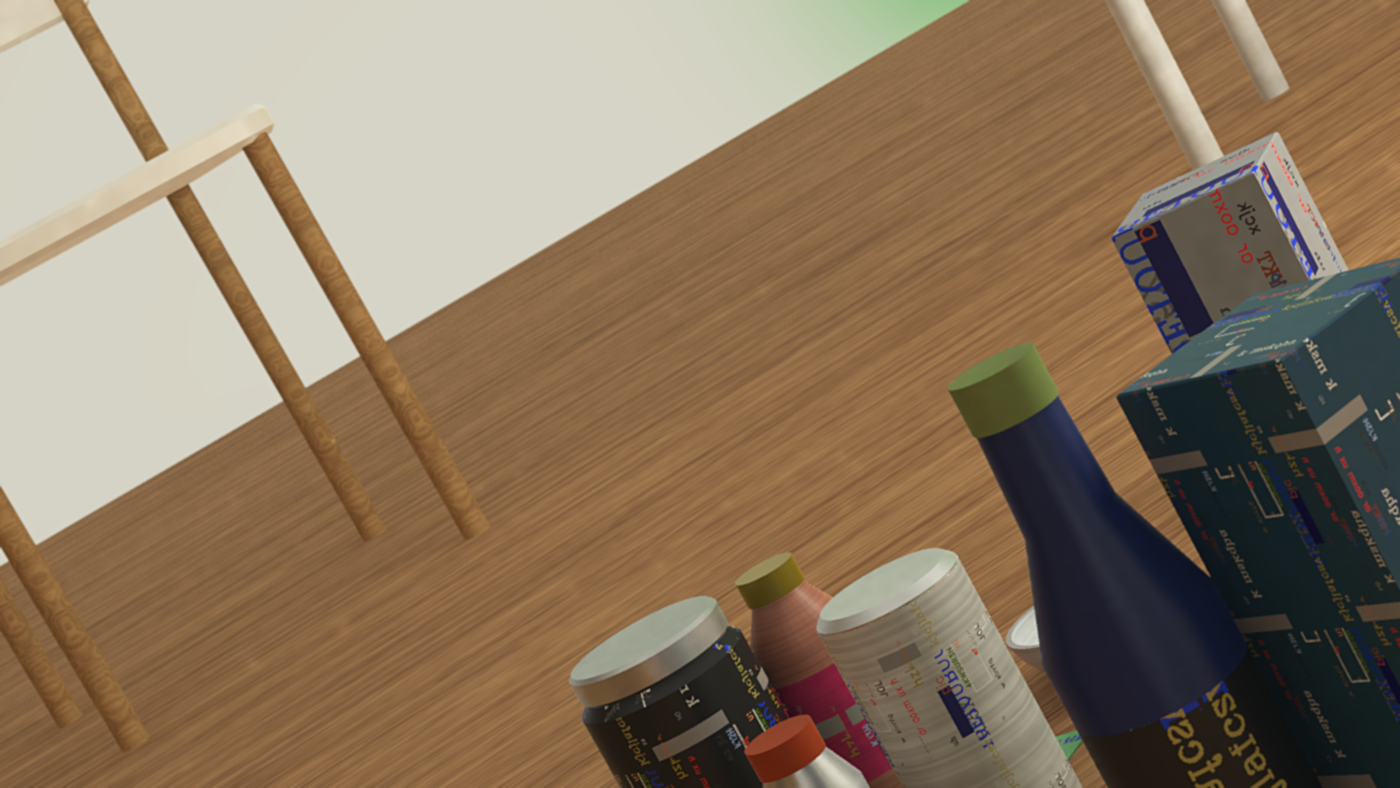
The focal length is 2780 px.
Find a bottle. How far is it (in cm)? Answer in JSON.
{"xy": [1123, 606], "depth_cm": 84.9}
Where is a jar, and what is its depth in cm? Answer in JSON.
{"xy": [677, 700], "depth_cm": 122.5}
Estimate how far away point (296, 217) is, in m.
2.626
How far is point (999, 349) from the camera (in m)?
2.191
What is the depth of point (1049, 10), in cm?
487.7
